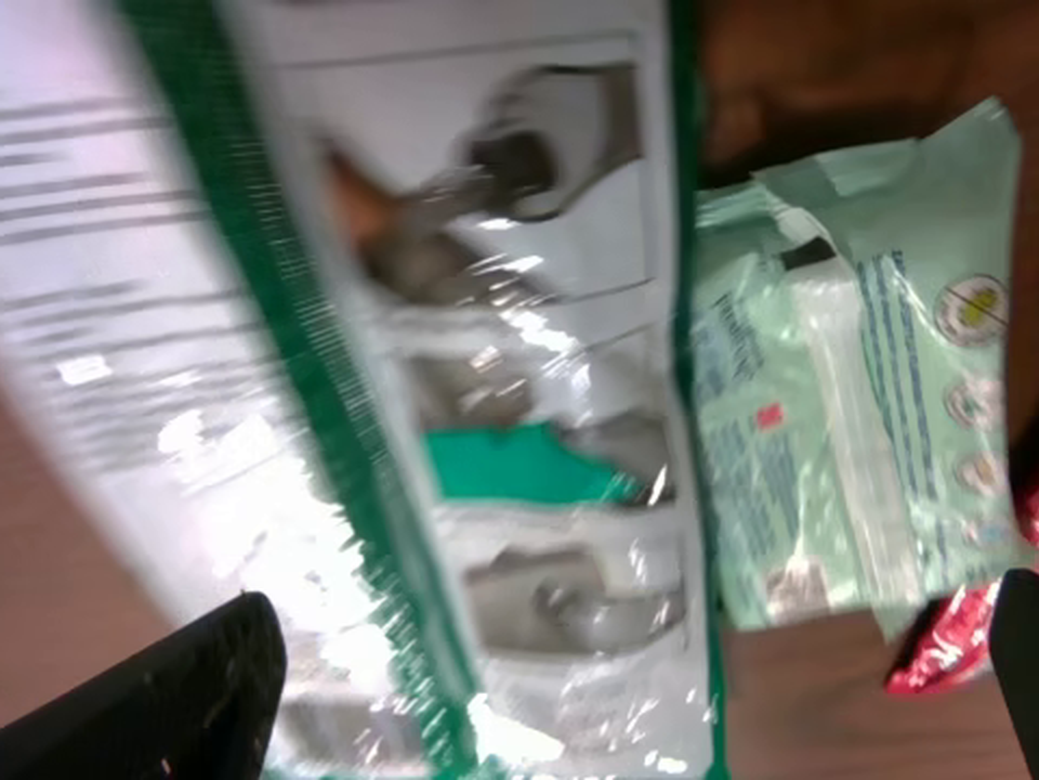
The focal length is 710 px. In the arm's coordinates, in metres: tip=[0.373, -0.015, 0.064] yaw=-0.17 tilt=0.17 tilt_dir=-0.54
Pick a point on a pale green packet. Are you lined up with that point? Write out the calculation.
Pale green packet: pixel (851, 271)
Where the gripper would land: (585, 460)
Offset right in the picture ≈ 0.049 m
Offset up in the picture ≈ 0.036 m
Picture right, in the arm's axes = (cos(yaw), sin(yaw)) = (cos(-0.17), sin(-0.17)) = (0.986, -0.169)
Picture up, in the arm's axes = (-sin(yaw), cos(yaw)) = (0.169, 0.986)
Move = offset right × picture right + offset up × picture up = 0.049 × (0.986, -0.169) + 0.036 × (0.169, 0.986) = (0.054, 0.027) m
Goal = tip + move = (0.373, -0.015) + (0.054, 0.027) = (0.427, 0.012) m
Length of the move = √(0.054² + 0.027²) = 0.060 m
Lined up (within 0.02 m)? 0.060 ≥ 0.02, so no
